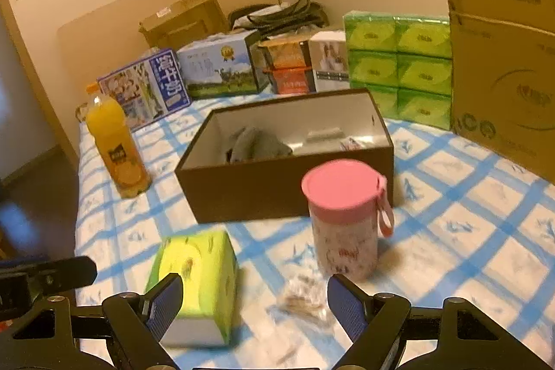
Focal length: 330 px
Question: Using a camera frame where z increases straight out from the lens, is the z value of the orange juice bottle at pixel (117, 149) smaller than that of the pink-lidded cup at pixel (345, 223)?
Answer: no

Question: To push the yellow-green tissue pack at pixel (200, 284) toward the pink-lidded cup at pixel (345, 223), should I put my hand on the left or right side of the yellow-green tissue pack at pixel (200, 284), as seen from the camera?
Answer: left

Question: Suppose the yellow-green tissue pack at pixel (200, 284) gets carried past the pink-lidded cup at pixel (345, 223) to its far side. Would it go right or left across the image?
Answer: right

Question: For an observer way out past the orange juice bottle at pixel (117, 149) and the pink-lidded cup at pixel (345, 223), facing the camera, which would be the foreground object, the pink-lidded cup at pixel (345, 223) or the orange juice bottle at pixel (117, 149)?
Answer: the orange juice bottle

